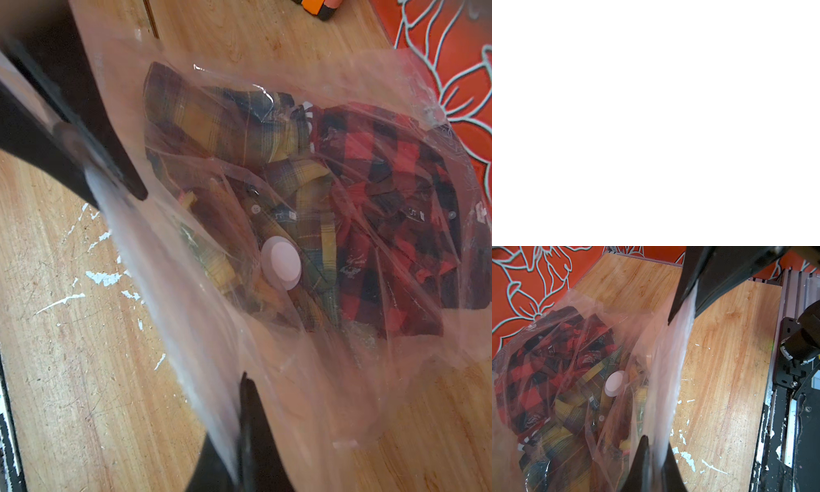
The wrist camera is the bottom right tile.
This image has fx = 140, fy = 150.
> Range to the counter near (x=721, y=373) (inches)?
13.6 in
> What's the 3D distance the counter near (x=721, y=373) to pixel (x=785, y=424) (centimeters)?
15.4 cm
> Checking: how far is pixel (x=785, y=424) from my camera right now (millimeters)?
293 mm
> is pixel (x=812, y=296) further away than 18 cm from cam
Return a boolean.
true
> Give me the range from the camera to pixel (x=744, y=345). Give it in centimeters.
36.7 cm
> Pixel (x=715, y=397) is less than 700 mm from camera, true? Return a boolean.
true
